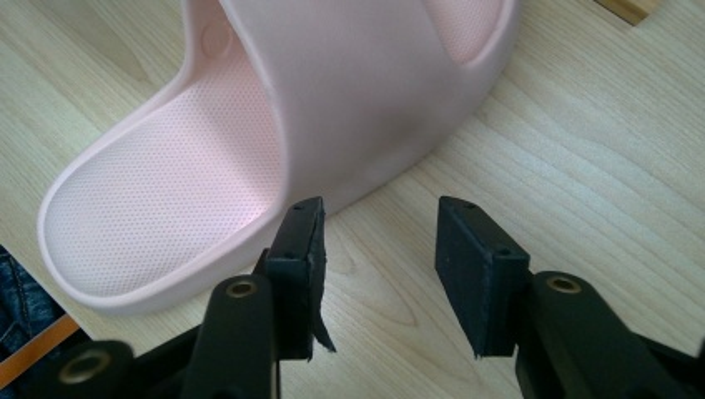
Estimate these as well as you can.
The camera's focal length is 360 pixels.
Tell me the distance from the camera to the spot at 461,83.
approx. 14.9 centimetres
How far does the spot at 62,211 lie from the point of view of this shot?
approx. 16.4 centimetres
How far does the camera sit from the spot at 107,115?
approx. 20.1 centimetres
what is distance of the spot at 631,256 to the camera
approx. 17.0 centimetres
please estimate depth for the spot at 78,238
approx. 16.1 centimetres
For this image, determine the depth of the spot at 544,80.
approx. 18.1 centimetres
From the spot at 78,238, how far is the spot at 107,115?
approx. 7.7 centimetres
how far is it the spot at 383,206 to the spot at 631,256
approx. 11.9 centimetres
